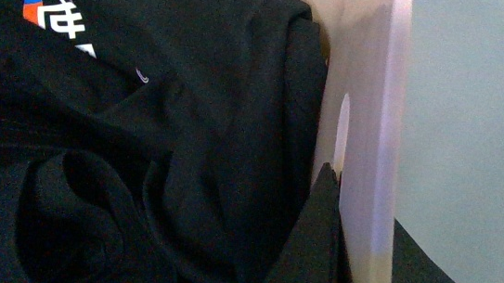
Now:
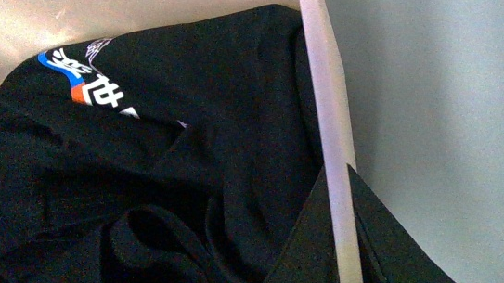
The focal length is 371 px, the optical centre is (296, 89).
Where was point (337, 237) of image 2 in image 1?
on the gripper
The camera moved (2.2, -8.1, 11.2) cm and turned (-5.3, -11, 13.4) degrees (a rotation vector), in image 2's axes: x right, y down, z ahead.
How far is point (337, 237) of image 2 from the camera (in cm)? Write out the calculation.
Match in image 1: it moves with the camera, so can't triangulate
Depth ≈ 7.3 cm
